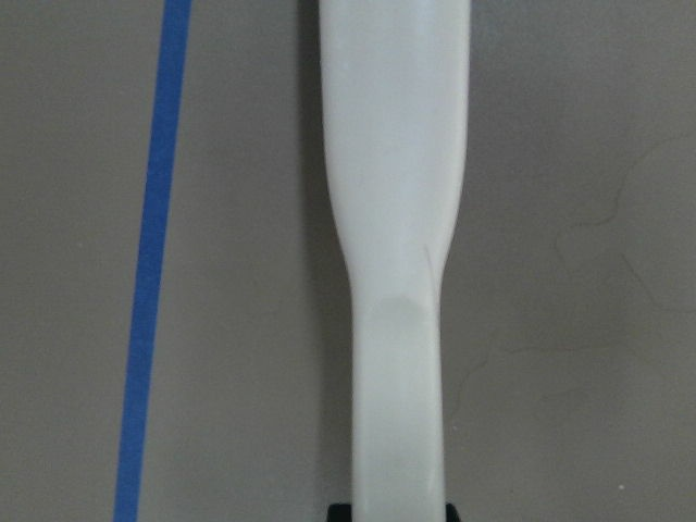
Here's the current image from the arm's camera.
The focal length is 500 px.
For the surface at (406, 76) and the surface at (675, 335), which is farther from the camera?
The surface at (675, 335)
camera to the surface at (413, 151) longer than camera to the surface at (56, 243)?
No
From this vantage point, how far off is the surface at (198, 151) (millimetres)?
Approximately 192 millimetres
For this image, determine the depth of the surface at (303, 89). I need it in millimetres.
Approximately 188 millimetres
Estimate the distance between the camera and the surface at (47, 214). I need it in millimetres.
Approximately 197 millimetres
